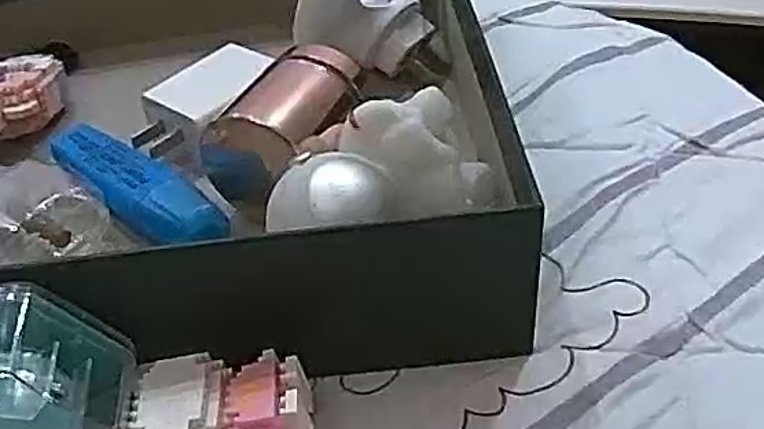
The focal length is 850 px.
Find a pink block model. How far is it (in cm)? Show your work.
Pixel: (271, 402)
Edge pixels: (223, 420), (311, 420)
Span in the image = 311 - 223 = 88 px
Physical span ~ 2.3 cm
Distance from the camera = focal length * physical span / span in the image = 850 * 2.3 / 88 = 22.2 cm
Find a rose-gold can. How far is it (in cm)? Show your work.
Pixel: (301, 91)
Edge pixels: (215, 185), (335, 50)
Span in the image = sqrt((335 - 215)**2 + (185 - 50)**2) = 181 px
Physical span ~ 6.3 cm
Distance from the camera = focal length * physical span / span in the image = 850 * 6.3 / 181 = 29.6 cm
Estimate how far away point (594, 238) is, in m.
0.28
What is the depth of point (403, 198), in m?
0.25
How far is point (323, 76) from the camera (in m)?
0.29
